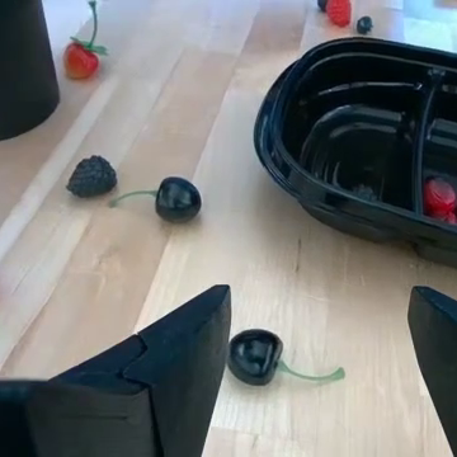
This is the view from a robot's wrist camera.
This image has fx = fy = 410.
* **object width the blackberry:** 2.3 centimeters
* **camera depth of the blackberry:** 23.4 centimeters
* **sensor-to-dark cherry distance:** 17.9 centimeters
